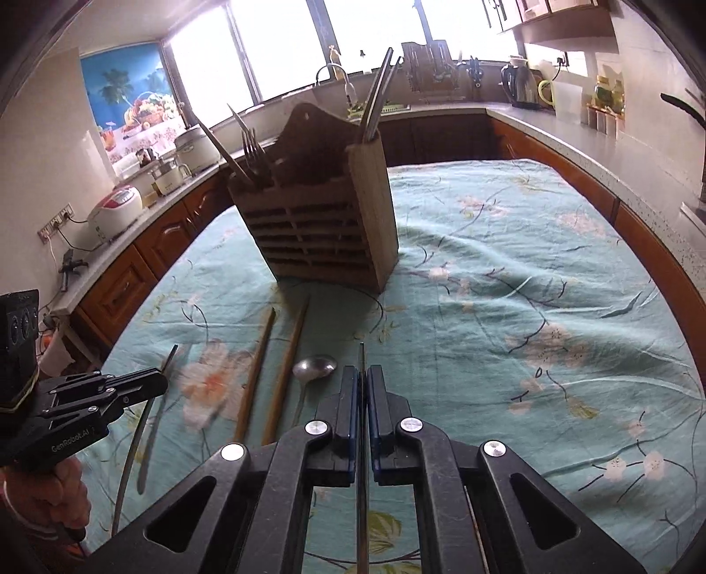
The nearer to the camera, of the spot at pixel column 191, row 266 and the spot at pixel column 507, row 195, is the spot at pixel column 507, row 195.
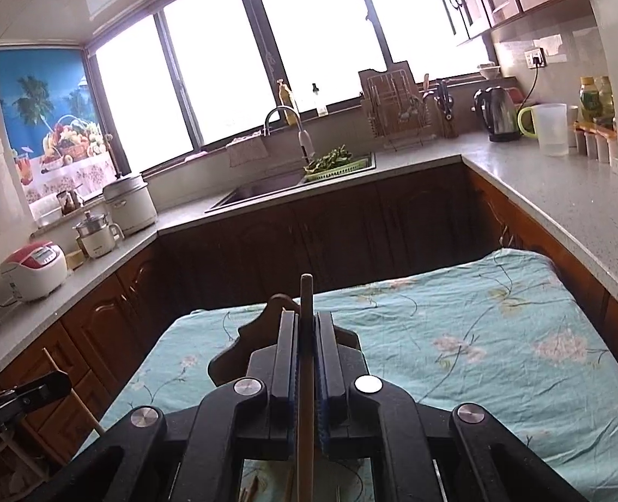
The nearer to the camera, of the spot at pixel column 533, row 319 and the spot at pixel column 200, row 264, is the spot at pixel column 533, row 319.
